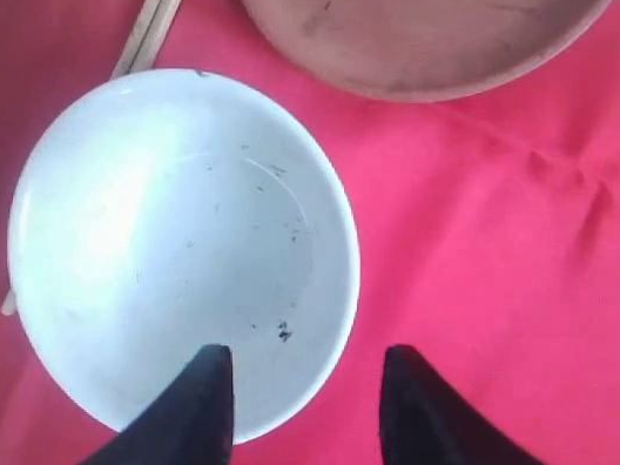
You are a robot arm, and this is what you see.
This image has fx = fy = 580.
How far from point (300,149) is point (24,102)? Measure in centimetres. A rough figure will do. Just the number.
15
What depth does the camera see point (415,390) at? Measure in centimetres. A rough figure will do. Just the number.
10
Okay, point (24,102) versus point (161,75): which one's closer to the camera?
point (161,75)
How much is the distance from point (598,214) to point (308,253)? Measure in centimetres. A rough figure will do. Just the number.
11
